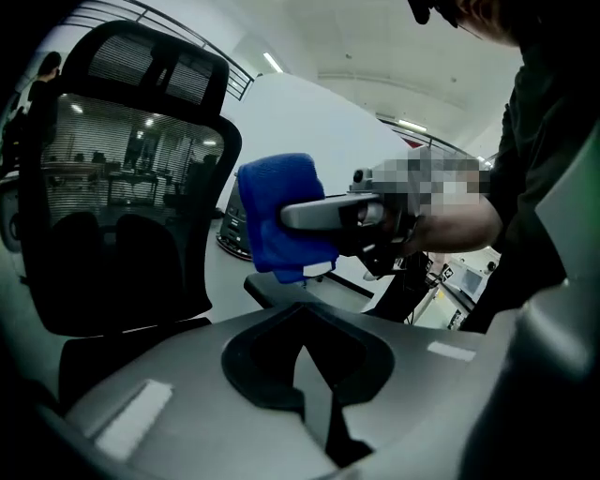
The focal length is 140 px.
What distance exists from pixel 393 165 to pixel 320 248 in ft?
0.392

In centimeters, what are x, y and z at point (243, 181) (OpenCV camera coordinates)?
(-5.7, -5.3, 12.9)

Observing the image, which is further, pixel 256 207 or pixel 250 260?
pixel 250 260

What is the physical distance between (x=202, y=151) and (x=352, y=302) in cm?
194.7

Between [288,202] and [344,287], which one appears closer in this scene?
[288,202]

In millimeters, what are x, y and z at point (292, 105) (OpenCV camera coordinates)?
(-173, -2376, 2055)

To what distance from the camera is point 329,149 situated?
189.9 centimetres

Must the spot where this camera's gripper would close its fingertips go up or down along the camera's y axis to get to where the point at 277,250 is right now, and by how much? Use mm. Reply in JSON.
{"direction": "up", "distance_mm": 36}

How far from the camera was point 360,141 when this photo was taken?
1722 mm

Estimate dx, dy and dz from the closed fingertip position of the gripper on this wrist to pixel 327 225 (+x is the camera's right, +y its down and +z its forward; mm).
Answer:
(18, -63, 26)

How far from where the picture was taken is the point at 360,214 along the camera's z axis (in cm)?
13.6

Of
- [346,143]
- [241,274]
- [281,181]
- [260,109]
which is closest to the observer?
[281,181]

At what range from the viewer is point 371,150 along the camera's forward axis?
1682mm

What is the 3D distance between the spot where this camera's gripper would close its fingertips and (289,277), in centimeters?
5.0

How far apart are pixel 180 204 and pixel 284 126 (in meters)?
2.654

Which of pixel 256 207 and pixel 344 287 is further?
pixel 344 287

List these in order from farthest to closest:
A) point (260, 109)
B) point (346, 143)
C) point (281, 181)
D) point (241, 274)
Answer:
point (260, 109)
point (346, 143)
point (241, 274)
point (281, 181)

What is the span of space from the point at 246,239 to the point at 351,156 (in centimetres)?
183.0

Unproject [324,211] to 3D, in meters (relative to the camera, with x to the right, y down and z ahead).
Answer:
(0.022, -0.022, 0.132)

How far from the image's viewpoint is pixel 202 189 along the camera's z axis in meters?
0.281

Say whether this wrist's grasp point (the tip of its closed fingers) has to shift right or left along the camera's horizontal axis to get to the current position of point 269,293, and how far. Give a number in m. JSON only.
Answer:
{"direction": "left", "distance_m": 0.059}

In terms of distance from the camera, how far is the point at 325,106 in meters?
1.836

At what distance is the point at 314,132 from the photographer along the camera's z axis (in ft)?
6.419

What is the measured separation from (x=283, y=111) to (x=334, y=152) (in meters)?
1.386

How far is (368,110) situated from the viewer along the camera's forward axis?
4.764m

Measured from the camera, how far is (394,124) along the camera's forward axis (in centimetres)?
283.8

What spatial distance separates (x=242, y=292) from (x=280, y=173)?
1435mm
